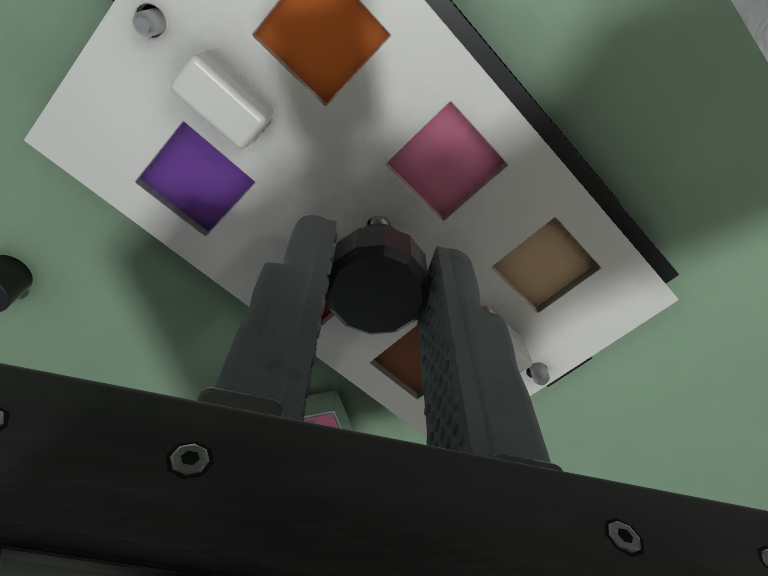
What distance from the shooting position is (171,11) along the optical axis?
0.461 feet

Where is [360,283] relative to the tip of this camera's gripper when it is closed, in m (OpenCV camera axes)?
(-0.004, 0.006, -0.015)

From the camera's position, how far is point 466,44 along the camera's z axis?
0.513 feet

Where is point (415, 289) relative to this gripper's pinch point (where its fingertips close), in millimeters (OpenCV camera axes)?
(10, 7, -14)

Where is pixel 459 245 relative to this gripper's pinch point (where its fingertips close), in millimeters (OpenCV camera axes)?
(26, -7, 24)

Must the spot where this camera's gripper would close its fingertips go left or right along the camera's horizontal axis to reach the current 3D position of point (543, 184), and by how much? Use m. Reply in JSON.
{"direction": "right", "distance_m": 0.050}

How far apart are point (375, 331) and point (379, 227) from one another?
0.091 ft

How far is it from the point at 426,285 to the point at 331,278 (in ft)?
0.08

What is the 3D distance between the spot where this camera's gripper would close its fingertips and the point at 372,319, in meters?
0.02

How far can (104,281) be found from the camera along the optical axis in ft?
0.71

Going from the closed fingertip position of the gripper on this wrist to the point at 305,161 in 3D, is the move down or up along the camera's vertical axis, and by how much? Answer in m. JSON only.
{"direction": "up", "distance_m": 0.031}

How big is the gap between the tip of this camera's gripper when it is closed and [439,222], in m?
0.03

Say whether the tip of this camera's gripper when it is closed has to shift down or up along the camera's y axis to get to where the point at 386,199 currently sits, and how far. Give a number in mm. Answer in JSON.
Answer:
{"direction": "up", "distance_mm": 20}

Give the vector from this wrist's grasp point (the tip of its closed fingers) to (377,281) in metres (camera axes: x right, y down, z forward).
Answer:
(0.000, 0.005, -0.015)

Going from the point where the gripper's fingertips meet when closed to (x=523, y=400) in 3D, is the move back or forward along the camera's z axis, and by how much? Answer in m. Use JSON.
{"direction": "back", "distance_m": 0.052}

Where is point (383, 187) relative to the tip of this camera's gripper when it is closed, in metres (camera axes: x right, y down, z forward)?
(0.001, -0.024, 0.013)

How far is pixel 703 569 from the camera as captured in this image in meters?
0.06

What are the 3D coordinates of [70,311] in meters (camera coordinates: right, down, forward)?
(-0.131, 0.010, 0.226)

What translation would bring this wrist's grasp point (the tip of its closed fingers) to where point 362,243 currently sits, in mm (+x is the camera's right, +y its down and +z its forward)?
(-4, -4, -17)
